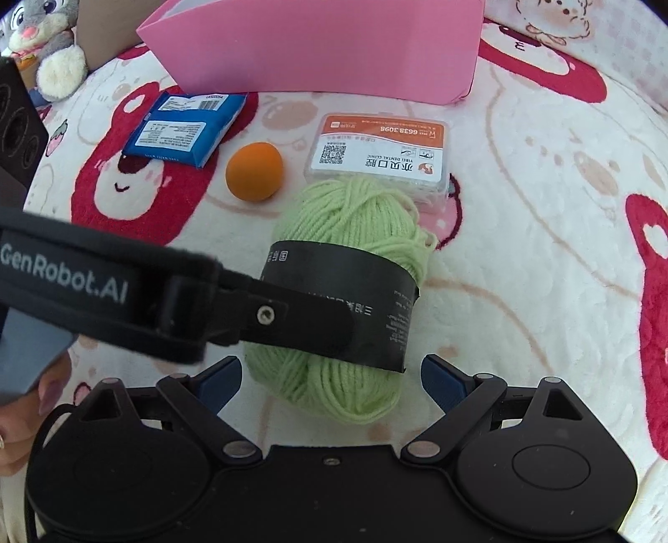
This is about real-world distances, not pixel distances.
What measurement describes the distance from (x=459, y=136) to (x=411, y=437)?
0.677 feet

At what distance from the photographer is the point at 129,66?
328 millimetres

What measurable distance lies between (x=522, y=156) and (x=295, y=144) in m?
0.175

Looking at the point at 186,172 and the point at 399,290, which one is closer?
the point at 399,290

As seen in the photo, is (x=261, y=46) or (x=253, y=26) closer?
(x=253, y=26)

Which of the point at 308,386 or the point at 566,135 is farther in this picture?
the point at 566,135

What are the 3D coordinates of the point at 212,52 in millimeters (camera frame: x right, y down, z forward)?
(-102, -204, 196)

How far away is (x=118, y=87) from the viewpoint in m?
0.315

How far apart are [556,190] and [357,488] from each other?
22.9 centimetres

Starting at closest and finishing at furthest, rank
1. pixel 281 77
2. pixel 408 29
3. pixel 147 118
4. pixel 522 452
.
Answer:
pixel 522 452 < pixel 408 29 < pixel 281 77 < pixel 147 118

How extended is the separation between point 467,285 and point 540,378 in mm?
73

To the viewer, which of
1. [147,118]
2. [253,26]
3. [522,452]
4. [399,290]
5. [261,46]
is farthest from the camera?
[147,118]

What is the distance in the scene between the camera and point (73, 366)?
195 millimetres

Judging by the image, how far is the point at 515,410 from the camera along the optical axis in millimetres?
80

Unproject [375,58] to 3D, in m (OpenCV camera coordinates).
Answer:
(0.033, -0.168, 0.180)

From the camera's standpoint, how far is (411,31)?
14.6 cm

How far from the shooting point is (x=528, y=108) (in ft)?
0.634

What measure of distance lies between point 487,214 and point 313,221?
0.399ft

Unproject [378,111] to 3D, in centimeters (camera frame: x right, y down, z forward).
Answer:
(3.8, -14.2, 21.8)

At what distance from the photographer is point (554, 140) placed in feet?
0.599

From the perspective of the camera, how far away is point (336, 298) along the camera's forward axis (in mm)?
115

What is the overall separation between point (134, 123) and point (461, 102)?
347mm

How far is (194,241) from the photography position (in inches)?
8.43
